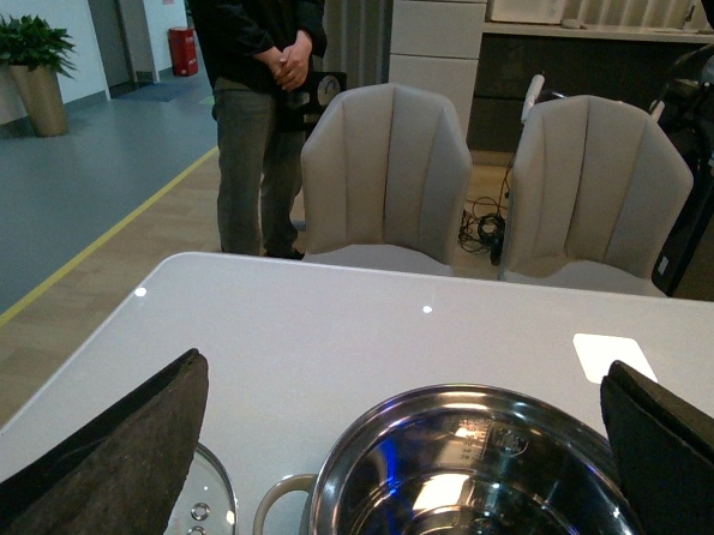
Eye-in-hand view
- the surface at (315, 215)–the pot near (480, 397) distance (cm): 109
- deeper of the surface at (412, 335) and the pot near (480, 397): surface at (412, 335)
- depth reading for the person near (265, 108) (cm): 162
- d(the person near (265, 108), the surface at (526, 266)) (cm): 99
